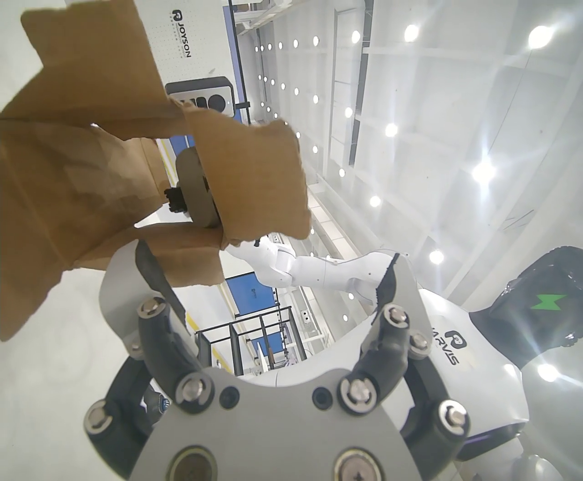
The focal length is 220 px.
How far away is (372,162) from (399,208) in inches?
48.00

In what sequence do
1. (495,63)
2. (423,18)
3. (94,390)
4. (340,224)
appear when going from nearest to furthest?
(94,390) < (495,63) < (423,18) < (340,224)

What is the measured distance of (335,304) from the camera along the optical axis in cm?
595.7

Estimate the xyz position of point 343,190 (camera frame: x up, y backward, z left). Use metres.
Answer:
(1.500, -5.987, -1.795)

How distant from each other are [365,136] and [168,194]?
5620 mm

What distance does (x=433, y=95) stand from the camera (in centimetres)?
337.2

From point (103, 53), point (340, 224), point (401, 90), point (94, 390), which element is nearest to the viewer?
point (103, 53)

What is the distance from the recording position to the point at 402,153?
4159 millimetres

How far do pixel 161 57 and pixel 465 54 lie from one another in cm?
400.2

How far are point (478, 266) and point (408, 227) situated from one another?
1.403 metres

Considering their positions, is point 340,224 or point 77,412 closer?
point 77,412

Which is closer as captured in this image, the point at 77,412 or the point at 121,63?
the point at 121,63

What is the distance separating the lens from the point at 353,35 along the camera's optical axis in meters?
4.228

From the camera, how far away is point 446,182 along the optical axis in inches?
141.73

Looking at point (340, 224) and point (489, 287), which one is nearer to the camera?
point (489, 287)

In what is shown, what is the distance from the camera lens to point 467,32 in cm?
264.4

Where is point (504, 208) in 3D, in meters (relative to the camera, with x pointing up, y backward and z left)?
(0.525, -2.985, -3.312)

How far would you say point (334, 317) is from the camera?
583.0 cm

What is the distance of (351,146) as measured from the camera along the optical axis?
5.277 m

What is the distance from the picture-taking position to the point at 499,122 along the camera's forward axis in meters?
2.750

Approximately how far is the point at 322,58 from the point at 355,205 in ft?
12.089

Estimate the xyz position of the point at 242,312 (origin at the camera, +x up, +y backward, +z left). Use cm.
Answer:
(-146.2, -467.7, 76.3)

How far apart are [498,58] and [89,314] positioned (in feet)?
15.085
